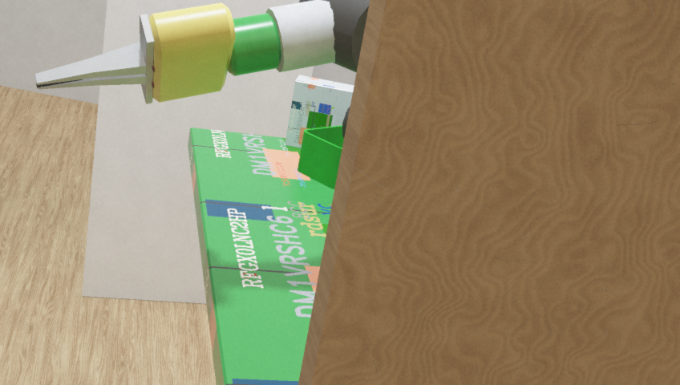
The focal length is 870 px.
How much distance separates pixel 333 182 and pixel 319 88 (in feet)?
0.535

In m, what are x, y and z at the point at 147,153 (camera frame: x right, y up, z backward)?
(-0.511, 0.103, -2.324)

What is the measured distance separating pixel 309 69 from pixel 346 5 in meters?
1.629

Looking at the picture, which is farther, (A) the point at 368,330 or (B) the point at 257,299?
(B) the point at 257,299

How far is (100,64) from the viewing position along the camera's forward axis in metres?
0.673

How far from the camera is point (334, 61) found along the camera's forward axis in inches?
29.07

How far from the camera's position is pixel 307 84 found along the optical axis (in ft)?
3.820

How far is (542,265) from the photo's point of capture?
335 millimetres

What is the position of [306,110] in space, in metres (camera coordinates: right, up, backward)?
(-0.045, 0.111, -1.176)

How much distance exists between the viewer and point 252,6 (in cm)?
223.5

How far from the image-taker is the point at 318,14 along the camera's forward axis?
71.1 cm

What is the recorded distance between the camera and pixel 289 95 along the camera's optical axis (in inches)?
92.21

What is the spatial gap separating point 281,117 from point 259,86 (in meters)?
0.106

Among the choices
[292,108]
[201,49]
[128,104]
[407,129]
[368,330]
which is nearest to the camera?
[407,129]

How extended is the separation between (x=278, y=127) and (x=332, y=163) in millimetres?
1327

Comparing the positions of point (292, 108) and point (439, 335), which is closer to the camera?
point (439, 335)

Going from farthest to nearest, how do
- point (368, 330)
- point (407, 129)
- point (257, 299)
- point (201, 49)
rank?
point (257, 299) > point (201, 49) > point (368, 330) > point (407, 129)

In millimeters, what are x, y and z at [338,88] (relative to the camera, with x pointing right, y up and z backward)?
(-2, 138, -1164)

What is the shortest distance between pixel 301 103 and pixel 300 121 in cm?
2.4

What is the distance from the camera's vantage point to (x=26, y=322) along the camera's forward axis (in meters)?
2.271

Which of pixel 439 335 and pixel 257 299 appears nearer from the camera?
pixel 439 335

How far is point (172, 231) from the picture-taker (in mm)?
2421

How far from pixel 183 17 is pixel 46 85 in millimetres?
124
